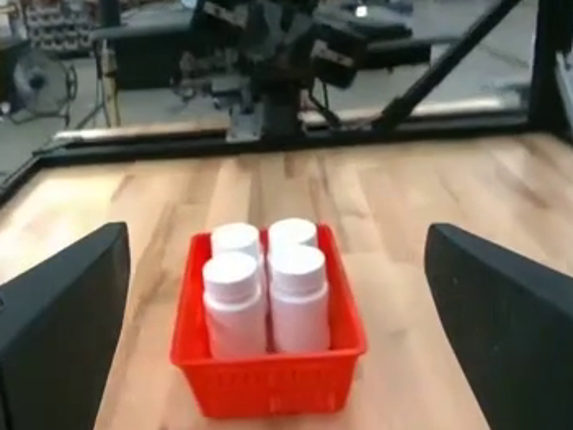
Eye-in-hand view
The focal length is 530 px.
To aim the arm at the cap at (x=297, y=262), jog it 3.5 cm right and 14.0 cm down.
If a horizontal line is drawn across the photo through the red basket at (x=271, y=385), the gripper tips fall above it.
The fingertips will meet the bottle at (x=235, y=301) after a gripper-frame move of 0.8 cm left, 16.0 cm down and 20.5 cm forward.
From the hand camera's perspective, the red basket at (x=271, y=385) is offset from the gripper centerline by 18.9 cm down.
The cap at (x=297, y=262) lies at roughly 36.7 cm from the camera.
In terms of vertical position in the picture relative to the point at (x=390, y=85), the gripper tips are further down.
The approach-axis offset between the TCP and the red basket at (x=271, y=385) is 16.0 cm.
